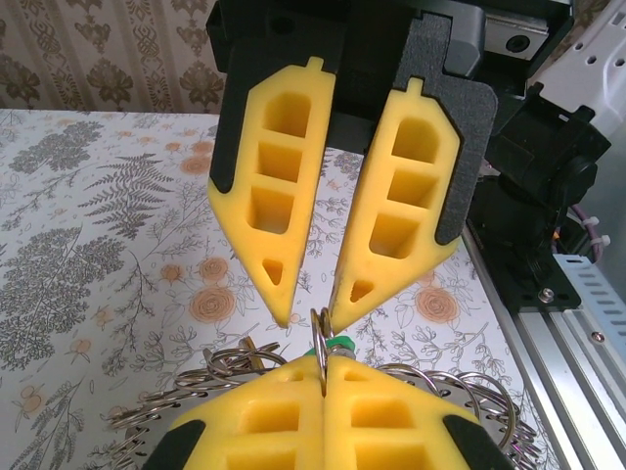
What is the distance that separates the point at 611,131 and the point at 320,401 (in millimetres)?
347

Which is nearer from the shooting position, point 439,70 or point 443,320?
point 439,70

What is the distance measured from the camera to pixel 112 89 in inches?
23.64

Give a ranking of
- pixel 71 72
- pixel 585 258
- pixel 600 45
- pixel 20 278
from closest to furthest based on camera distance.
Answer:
pixel 600 45 < pixel 20 278 < pixel 585 258 < pixel 71 72

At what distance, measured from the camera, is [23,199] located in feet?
1.38

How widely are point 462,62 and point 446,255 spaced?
0.155 ft

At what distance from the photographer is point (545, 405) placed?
11.32 inches

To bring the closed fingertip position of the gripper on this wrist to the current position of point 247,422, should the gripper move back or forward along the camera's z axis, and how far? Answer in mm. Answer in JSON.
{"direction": "back", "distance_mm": 23}

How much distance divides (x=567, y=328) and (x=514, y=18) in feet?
1.06

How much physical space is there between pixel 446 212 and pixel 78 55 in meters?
0.66

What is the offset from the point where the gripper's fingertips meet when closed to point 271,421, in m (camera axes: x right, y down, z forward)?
(-0.011, 0.002, -0.020)

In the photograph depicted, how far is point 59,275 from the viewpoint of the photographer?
34.9 cm

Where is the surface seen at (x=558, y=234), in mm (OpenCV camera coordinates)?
(275, -1, 429)

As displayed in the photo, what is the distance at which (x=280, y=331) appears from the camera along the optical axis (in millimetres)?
322

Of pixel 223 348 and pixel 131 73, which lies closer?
pixel 223 348

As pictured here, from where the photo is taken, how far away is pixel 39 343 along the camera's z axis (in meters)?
0.30

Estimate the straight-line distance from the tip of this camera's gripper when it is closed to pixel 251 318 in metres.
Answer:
0.24

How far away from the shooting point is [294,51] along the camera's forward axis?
0.09m

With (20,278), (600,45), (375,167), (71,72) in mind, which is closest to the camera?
(375,167)

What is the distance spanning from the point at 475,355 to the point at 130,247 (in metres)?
0.34

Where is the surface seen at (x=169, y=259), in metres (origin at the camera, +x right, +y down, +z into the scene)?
(-0.143, 0.024, 0.370)

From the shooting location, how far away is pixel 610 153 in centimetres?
50.0

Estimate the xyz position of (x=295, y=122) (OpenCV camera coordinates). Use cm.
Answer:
(-0.5, -3.0, 10.0)

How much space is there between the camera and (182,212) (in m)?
0.42

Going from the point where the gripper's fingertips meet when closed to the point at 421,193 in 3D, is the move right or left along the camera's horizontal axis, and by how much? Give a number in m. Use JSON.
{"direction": "right", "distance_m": 0.025}

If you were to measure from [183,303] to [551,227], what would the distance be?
0.36 metres
